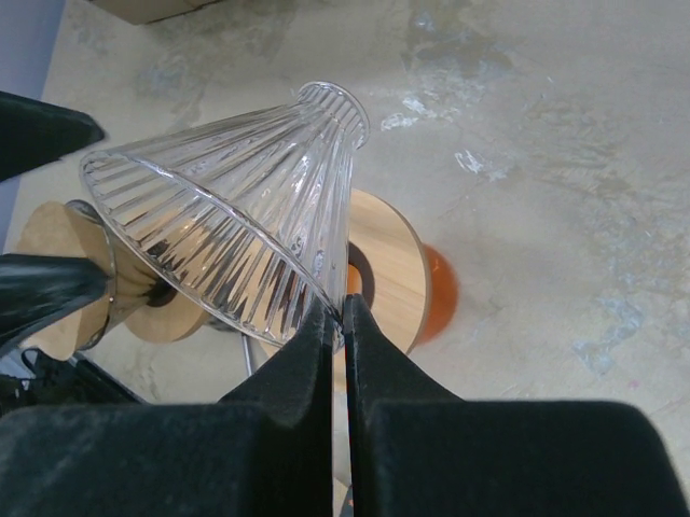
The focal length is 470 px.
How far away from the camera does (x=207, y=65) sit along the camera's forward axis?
0.52 m

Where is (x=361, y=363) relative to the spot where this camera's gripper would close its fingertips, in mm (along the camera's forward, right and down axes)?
(-55, 7, -7)

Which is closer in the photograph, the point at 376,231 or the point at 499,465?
the point at 499,465

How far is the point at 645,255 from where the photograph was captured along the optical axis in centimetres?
32.8

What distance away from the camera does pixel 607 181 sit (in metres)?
0.34

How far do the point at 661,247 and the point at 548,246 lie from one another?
0.07 m

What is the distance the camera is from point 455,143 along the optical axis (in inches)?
15.38

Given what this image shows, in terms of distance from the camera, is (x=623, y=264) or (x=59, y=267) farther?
(x=623, y=264)

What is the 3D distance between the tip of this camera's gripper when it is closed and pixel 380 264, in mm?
121

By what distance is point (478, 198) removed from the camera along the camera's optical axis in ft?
1.25

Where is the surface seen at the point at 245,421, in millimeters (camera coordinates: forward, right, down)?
(35, -8, 12)

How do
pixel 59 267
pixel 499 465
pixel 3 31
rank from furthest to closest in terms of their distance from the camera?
pixel 3 31 → pixel 59 267 → pixel 499 465

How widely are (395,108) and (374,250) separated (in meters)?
0.20

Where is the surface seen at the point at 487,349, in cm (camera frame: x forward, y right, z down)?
(37.3, 11.4, 7.3)

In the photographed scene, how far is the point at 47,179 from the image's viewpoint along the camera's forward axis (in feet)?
2.11

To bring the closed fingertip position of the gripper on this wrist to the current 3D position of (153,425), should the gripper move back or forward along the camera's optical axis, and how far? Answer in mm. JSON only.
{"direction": "back", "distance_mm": 114}

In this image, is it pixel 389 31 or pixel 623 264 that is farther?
pixel 389 31

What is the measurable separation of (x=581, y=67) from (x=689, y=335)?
0.21 meters

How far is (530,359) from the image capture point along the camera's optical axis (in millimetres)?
358

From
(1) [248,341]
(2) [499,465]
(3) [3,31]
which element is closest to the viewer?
(2) [499,465]

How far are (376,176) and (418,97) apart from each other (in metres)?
0.08

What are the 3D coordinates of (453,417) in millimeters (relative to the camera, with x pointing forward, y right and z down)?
(34, 8, 12)

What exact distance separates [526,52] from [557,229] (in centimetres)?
14.2

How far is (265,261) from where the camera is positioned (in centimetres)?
18.4

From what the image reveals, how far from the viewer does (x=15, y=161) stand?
176 mm

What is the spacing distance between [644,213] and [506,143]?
0.11m

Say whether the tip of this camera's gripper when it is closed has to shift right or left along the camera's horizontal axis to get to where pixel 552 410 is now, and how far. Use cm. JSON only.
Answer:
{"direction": "right", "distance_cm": 1.9}
